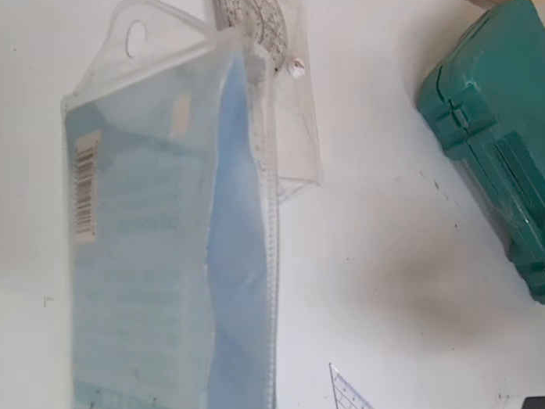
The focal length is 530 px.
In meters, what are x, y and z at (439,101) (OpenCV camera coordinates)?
(0.145, -0.081, 0.480)

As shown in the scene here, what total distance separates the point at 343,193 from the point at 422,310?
0.112 m

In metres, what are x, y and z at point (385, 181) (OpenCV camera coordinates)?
(0.092, -0.015, 0.444)

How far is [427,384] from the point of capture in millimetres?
402

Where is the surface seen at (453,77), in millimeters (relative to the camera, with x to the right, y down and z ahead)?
(153, -98, 469)

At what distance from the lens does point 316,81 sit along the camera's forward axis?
0.430 m

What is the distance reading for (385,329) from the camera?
393 millimetres

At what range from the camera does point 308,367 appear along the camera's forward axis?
34.0cm

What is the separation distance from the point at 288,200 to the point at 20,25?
0.630 ft

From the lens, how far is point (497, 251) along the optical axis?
51.4cm

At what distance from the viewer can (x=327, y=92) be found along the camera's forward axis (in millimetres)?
434

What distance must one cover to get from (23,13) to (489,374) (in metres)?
0.434

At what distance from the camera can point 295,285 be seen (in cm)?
35.5

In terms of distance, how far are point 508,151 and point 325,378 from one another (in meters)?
0.285

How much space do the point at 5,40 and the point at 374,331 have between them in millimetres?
297

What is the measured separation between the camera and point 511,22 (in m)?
0.533

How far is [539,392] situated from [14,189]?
47.9cm

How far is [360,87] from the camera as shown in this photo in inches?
18.17
